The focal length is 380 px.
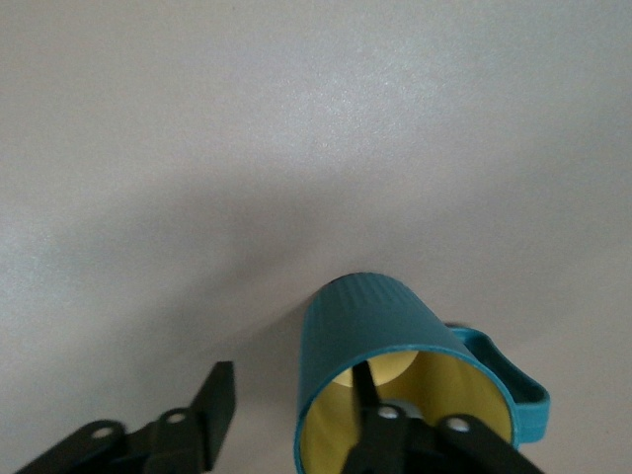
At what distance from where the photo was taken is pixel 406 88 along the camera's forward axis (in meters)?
0.202

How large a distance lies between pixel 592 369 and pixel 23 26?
0.376m

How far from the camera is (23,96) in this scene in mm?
192

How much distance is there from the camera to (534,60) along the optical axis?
0.203 meters

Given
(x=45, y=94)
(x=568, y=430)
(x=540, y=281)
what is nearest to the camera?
(x=45, y=94)

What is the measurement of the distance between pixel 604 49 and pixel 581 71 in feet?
0.052

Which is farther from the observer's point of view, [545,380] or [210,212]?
[545,380]

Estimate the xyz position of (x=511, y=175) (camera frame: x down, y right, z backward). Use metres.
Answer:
(-0.036, 0.109, -0.214)

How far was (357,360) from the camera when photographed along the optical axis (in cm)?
13.2

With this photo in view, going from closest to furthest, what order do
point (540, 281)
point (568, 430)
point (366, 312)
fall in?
point (366, 312) < point (540, 281) < point (568, 430)

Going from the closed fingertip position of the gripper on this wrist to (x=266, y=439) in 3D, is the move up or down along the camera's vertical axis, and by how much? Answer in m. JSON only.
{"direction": "down", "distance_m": 0.067}

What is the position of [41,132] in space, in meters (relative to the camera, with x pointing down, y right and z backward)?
(-0.055, -0.143, -0.196)

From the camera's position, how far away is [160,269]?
0.701ft

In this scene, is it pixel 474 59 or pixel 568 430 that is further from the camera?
pixel 568 430

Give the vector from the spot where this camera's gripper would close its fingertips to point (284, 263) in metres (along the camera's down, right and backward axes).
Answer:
(-0.046, -0.008, -0.053)

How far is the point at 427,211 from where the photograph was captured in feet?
0.708

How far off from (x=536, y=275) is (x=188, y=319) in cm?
20.8

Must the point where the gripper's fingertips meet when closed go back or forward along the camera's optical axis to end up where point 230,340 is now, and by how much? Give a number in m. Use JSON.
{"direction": "forward", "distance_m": 0.060}

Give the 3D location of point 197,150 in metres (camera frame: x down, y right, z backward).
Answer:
(-0.047, -0.064, -0.202)

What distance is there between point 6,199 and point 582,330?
1.122ft

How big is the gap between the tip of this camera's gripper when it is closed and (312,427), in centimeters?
3.1

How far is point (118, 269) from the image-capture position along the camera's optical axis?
0.212 meters

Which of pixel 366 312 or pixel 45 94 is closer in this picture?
pixel 366 312

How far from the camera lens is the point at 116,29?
0.189m

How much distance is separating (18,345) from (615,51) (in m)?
0.370

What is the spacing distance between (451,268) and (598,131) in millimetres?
111

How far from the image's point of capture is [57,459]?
0.095m
